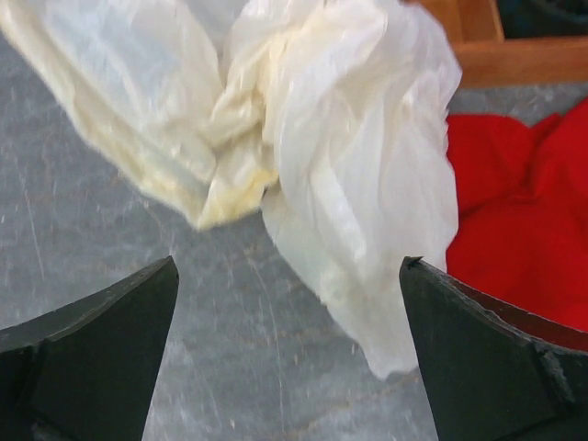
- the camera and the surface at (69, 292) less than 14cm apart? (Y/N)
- N
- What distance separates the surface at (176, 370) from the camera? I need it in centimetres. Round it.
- approx. 26cm
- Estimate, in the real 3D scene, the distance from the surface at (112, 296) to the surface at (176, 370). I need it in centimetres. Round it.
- approx. 18cm
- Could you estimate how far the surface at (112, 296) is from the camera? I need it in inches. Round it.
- approx. 4in
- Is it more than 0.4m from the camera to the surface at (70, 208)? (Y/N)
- N
